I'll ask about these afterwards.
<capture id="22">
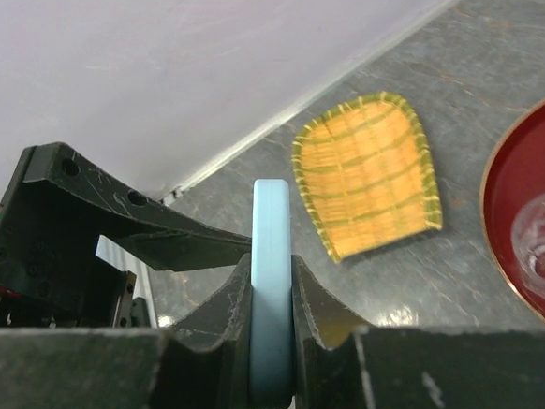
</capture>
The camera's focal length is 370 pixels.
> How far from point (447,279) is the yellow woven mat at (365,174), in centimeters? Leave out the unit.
16.2
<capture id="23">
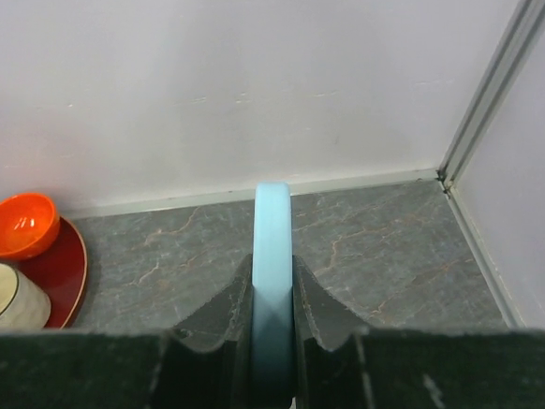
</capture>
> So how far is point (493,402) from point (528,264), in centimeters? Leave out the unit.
57.2
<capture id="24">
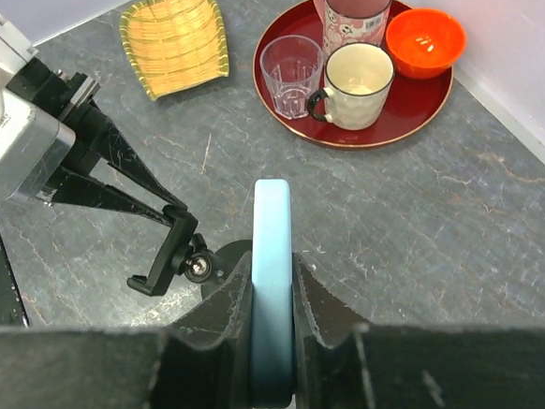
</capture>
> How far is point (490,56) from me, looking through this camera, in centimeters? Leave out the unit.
53.0
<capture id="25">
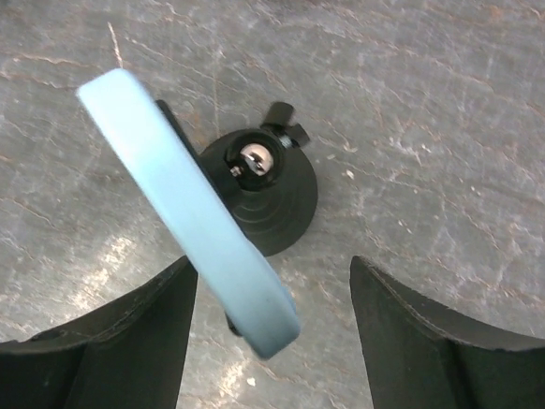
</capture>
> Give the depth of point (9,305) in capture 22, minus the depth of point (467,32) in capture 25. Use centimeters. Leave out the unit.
-20.0
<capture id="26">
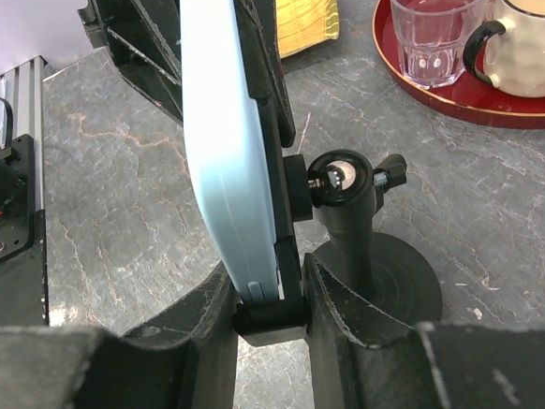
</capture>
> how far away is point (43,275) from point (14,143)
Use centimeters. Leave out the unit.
23.2
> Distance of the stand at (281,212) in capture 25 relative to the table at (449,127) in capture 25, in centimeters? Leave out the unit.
17.9
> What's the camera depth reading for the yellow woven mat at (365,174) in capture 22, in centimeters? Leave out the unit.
47.3
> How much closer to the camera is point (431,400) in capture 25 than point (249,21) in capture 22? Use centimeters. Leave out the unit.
45.0
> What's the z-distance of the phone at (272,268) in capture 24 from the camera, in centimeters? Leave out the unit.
10.8
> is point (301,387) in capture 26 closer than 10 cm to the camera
No.
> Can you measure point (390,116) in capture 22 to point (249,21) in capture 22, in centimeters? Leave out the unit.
24.0
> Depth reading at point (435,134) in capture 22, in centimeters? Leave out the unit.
45.7
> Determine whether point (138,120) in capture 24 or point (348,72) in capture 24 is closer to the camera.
point (348,72) in capture 24
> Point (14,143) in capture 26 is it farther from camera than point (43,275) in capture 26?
Yes.
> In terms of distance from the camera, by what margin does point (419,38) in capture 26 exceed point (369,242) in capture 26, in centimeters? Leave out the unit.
14.7
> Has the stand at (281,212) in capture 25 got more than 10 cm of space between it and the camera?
Yes.
